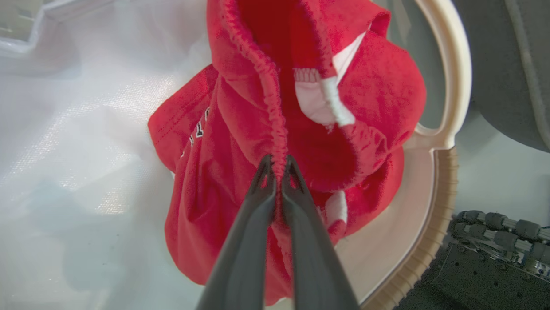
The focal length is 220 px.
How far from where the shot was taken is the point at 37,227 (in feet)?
0.456

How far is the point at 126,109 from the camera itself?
162mm

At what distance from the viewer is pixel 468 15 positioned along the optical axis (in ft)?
0.805

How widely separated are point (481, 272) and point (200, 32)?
0.409m

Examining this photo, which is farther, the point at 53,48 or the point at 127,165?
the point at 127,165

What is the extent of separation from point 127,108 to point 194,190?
0.088 metres

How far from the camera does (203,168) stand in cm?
14.1

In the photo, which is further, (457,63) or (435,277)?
(435,277)

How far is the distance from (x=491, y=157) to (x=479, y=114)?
96mm

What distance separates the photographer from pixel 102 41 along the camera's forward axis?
0.129 metres

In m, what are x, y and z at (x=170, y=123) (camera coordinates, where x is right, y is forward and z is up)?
(-0.081, 0.167, 0.025)

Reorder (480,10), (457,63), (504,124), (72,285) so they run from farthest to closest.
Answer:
(504,124) → (480,10) → (72,285) → (457,63)

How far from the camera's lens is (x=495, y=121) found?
0.305 meters

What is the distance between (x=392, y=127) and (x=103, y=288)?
0.225m

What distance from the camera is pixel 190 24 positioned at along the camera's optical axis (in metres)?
0.156

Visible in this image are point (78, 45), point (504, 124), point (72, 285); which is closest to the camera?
point (78, 45)

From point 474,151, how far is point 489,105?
0.110 m

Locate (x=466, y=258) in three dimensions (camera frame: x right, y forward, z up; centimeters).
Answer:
(25.4, 27.8, -13.7)

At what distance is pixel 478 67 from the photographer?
0.275 m

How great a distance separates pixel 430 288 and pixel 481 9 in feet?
1.167

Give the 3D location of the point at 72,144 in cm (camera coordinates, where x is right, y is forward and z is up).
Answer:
(-14.5, 14.8, 0.8)

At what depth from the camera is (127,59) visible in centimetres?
14.8

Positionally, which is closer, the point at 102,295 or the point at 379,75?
the point at 379,75
